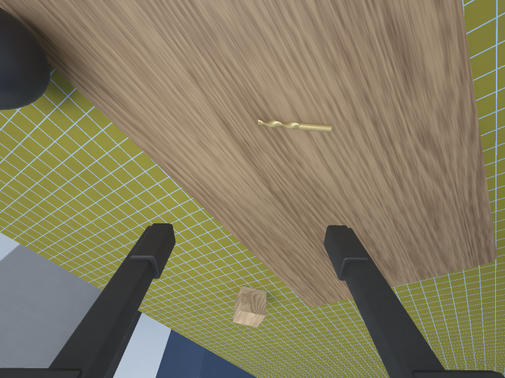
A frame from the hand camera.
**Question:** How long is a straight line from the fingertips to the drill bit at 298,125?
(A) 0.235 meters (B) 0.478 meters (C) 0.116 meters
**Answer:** (C) 0.116 meters

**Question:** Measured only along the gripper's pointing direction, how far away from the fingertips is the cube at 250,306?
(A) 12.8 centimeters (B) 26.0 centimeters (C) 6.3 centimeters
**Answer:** (A) 12.8 centimeters

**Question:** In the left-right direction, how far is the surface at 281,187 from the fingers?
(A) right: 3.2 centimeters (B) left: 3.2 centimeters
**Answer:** (A) right: 3.2 centimeters

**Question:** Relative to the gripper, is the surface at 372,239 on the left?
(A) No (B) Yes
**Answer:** (A) No

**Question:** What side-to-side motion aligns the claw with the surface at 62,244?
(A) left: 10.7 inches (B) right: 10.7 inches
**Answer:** (A) left: 10.7 inches

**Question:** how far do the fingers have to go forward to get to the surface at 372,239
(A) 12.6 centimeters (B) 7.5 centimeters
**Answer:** (A) 12.6 centimeters

